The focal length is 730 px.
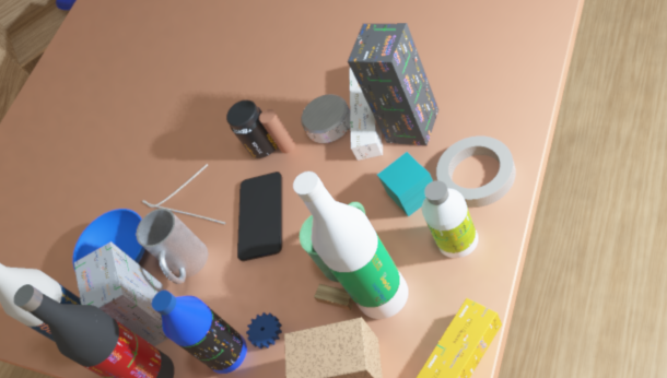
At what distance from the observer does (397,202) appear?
1117mm

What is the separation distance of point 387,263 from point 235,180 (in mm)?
412

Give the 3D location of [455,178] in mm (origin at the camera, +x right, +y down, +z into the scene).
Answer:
(185, -16, 1124)

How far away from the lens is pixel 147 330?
3.636 ft

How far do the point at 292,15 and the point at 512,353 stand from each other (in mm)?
937

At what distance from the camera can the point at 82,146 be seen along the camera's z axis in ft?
4.840

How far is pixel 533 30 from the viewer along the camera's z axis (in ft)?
4.036

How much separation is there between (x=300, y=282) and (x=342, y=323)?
0.544 ft

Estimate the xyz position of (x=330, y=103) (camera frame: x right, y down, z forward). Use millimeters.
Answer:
(-5, -146, 1251)

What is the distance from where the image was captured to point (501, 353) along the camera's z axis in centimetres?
97.2

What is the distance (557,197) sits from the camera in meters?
1.931

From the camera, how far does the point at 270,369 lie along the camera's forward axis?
1054 mm

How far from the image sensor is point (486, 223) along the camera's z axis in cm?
106.4

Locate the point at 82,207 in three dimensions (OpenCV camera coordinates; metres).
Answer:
(-0.479, 0.034, 1.379)

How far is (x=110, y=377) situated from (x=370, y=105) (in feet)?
1.809

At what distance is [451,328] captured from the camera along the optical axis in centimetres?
95.2
